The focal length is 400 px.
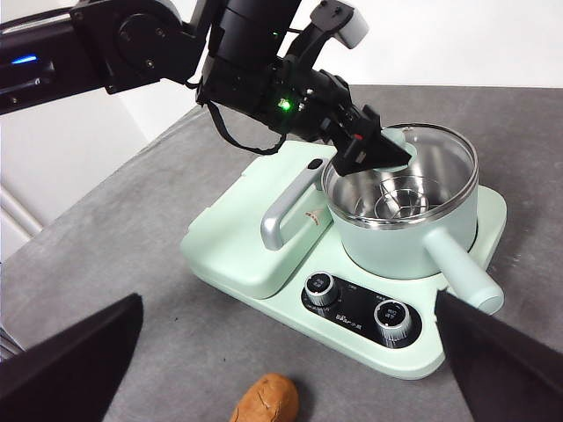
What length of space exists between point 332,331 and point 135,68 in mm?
301

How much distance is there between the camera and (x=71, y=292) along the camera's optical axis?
66.9 centimetres

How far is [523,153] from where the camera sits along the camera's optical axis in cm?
57.5

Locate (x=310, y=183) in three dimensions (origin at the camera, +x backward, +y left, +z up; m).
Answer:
(-0.485, -0.027, 0.032)

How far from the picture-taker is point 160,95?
140.3cm

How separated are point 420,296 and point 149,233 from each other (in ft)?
1.645

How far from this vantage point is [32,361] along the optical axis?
0.269 ft

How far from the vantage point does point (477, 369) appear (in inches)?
3.88

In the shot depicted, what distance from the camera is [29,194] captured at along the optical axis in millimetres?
1352

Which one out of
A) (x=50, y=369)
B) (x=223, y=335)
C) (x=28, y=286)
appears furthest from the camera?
(x=28, y=286)

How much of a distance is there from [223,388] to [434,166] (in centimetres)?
34.4

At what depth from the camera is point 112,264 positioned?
69.1cm

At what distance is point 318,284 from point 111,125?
1398 mm

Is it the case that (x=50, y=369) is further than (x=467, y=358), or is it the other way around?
(x=467, y=358)

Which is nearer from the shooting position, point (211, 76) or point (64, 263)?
point (211, 76)

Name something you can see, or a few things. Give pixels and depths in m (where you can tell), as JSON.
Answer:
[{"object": "small steamer", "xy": [406, 236], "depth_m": 0.372}, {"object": "glass lid", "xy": [440, 141]}, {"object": "flat green griddle", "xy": [247, 229], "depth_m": 0.510}, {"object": "orange-brown potato", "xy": [266, 398], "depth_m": 0.386}]

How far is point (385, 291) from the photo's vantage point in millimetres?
418

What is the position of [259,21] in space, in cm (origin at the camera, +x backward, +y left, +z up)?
(-29.3, 2.2, 13.9)
